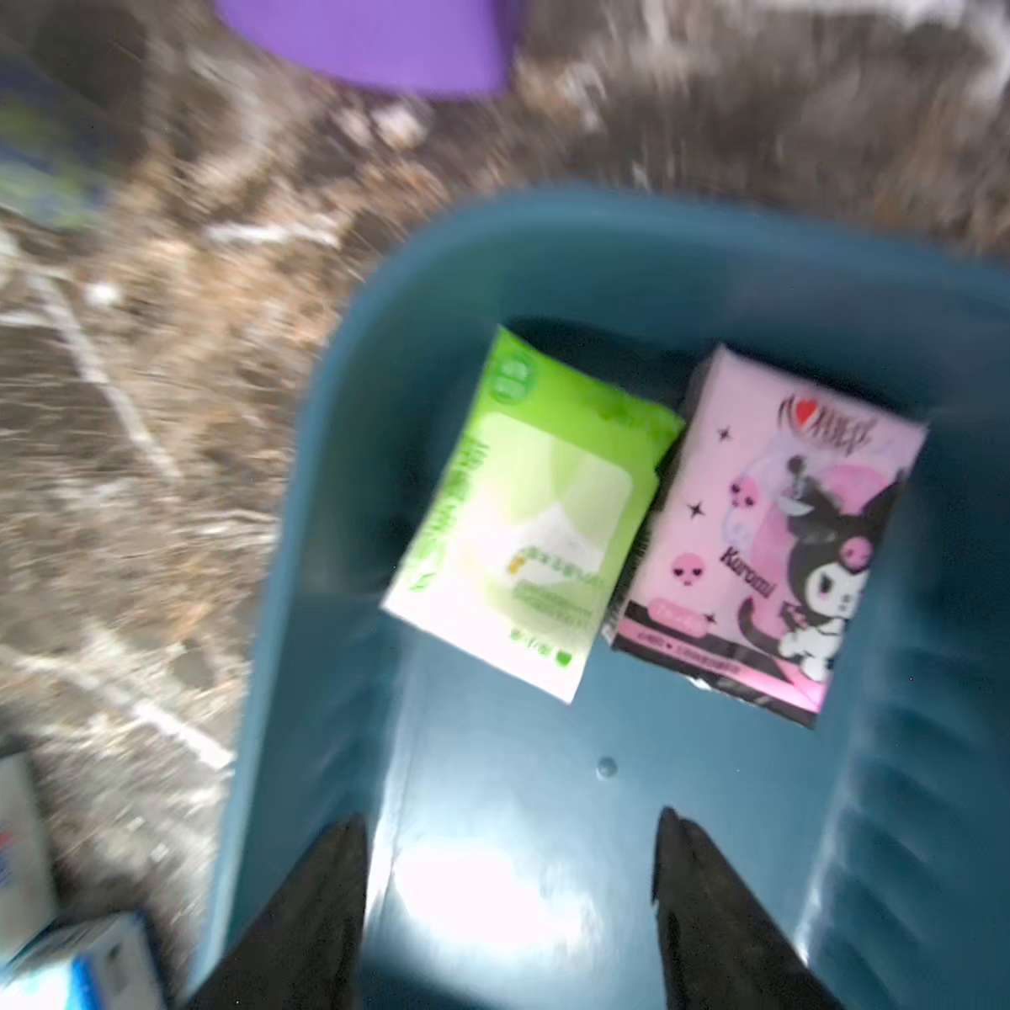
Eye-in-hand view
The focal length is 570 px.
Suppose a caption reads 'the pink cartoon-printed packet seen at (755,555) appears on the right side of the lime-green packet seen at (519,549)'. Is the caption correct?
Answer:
yes
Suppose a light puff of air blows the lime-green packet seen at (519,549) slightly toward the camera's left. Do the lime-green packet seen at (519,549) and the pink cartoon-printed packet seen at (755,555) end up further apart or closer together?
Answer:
further apart
